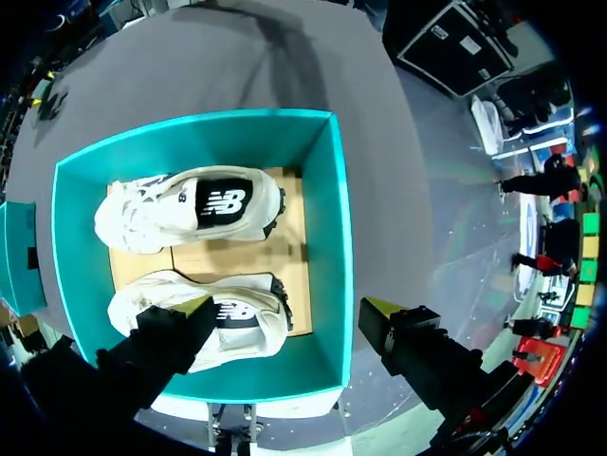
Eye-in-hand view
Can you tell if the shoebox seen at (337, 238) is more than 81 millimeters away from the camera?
Yep
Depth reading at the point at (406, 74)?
1294 millimeters
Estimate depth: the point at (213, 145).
201 millimeters
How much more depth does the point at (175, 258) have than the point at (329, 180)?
72 millimeters
